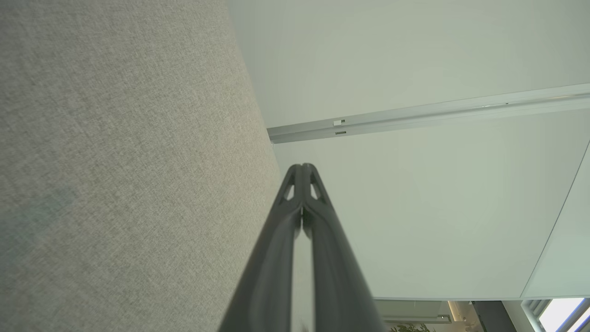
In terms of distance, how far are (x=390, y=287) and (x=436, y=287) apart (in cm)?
20.2

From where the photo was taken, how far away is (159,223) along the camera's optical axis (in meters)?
0.166

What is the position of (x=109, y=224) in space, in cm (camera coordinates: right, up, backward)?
(-11.3, -3.9, -13.3)

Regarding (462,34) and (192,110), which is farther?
(462,34)

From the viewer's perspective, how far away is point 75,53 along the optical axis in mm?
121

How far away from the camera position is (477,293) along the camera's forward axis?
98.9cm

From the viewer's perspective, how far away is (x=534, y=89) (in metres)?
0.565

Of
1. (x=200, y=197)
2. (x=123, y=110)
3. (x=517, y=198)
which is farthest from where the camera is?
(x=517, y=198)

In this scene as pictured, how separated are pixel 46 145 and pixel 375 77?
0.617 metres

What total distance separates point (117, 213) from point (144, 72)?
0.340 ft

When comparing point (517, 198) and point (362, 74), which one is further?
point (517, 198)

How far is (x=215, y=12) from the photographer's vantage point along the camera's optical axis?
0.904 ft

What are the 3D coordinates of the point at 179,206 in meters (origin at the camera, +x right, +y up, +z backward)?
(-0.097, -0.038, -0.187)

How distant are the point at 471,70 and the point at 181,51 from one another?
65.6cm

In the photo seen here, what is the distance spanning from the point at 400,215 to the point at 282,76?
63.9 centimetres

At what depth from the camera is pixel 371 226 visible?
88.8cm

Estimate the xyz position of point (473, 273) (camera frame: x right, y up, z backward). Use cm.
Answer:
(75.1, -48.0, -92.9)

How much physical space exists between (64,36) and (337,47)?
0.547 m

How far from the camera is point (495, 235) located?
811mm

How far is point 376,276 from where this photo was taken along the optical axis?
103.3 cm

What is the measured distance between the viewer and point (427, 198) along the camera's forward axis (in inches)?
30.14

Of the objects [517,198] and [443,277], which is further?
[443,277]

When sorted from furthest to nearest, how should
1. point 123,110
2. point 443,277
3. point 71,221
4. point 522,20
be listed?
point 443,277
point 522,20
point 123,110
point 71,221
